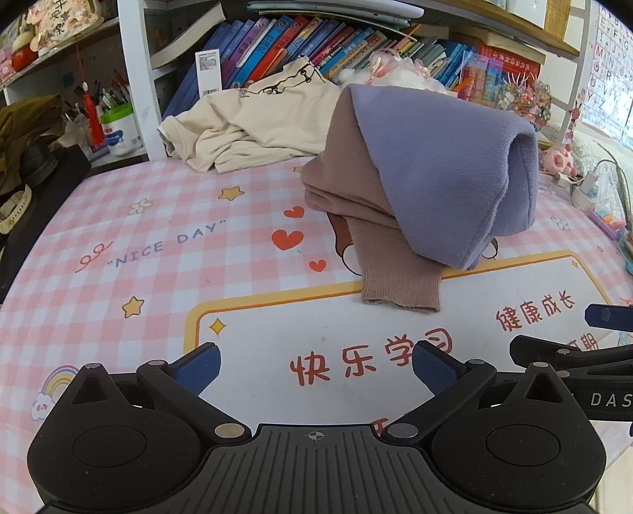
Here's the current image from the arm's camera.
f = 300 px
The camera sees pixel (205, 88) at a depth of 40 centimetres.
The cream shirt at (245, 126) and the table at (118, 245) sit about 26 centimetres from each other.
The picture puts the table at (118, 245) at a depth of 30 centimetres.
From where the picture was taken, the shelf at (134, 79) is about 34 centimetres away.
